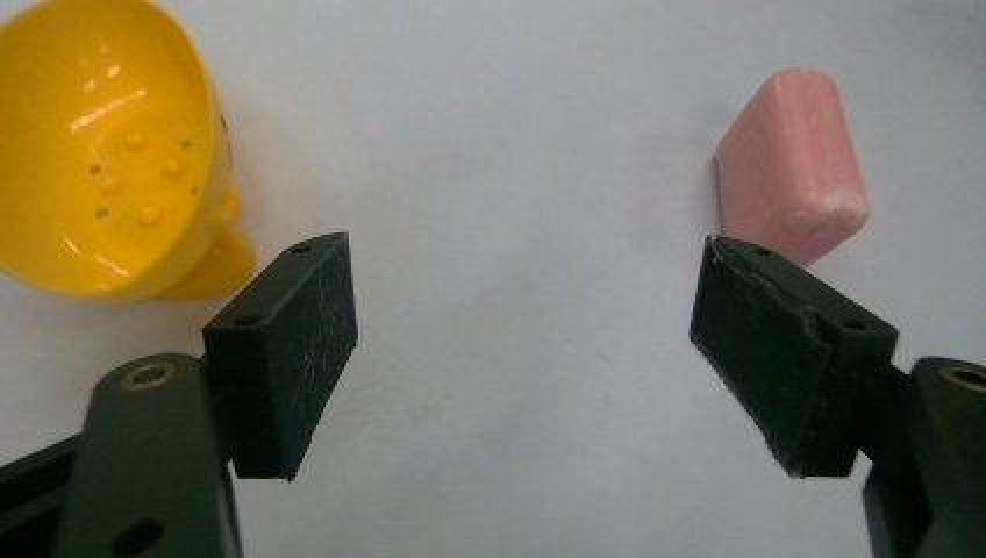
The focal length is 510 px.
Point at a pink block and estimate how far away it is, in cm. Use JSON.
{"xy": [791, 168], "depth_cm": 18.4}
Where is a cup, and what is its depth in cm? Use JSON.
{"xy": [110, 152], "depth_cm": 18.7}
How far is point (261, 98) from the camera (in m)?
0.238
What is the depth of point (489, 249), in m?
0.212
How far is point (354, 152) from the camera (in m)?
0.229
